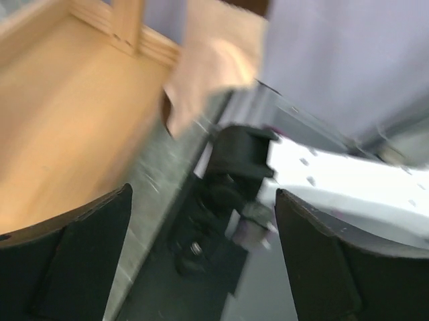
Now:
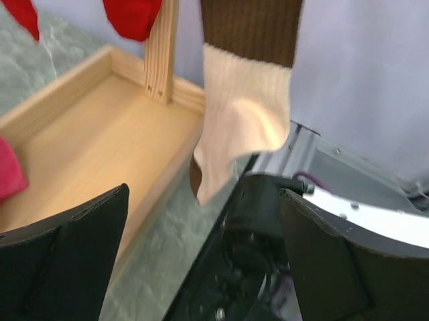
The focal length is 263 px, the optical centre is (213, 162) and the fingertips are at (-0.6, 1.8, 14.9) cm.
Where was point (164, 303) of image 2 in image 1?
[144, 241]
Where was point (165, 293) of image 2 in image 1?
[145, 232]
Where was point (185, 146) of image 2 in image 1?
[158, 98]
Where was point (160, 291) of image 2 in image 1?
[140, 231]
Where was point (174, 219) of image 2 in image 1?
[149, 168]
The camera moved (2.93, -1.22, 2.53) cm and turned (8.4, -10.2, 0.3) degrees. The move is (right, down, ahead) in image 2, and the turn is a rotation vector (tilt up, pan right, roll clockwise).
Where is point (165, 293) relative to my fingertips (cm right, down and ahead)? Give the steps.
In image 1: (145, 232)
Lens distortion: small
Corrected for the turn = (145, 232) rotated by (-8.4, 10.2, -0.3) degrees = (192, 273)
Shift in x = 192 - 165 = 27 px
Pixels from centre = 192 - 213 = -21 px
Depth = (focal length * move right - pixels from centre * move ahead) / shift = (263 * 2.93 - (-21) * 2.53) / 27 = (770.59 - (-53.13)) / 27 = 823.72 / 27 = 30.5 cm
Right of the camera ≈ -5.6 cm
Down from the camera ≈ 15.4 cm
From the fingertips = (right, down, depth) - fingertips = (-5.6, 15.4, 30.5) - (-0.6, 1.8, 14.9) = (-5.0, 13.6, 15.6) cm
Would closing now pinch that exact spot? no
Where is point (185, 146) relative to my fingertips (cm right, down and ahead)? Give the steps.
In image 1: (158, 98)
Lens distortion: small
Corrected for the turn = (158, 98) rotated by (-8.4, 10.2, -0.3) degrees = (206, 139)
Shift in x = 206 - 185 = 21 px
Pixels from centre = 206 - 213 = -7 px
Depth = (focal length * move right - pixels from centre * move ahead) / shift = (263 * 2.93 - (-7) * 2.53) / 21 = (770.59 - (-17.71)) / 21 = 788.3 / 21 = 37.5 cm
Right of the camera = (x - centre x) * depth / focal length = (185 - 213) * 37.5 / 263 = -4.0 cm
Down from the camera = (y - centre y) * depth / focal length = (146 - 162) * 37.5 / 263 = -2.3 cm
From the fingertips = (right, down, depth) - fingertips = (-4.0, -2.3, 37.5) - (-0.6, 1.8, 14.9) = (-3.4, -4.1, 22.6) cm
Would closing now pinch that exact spot? no
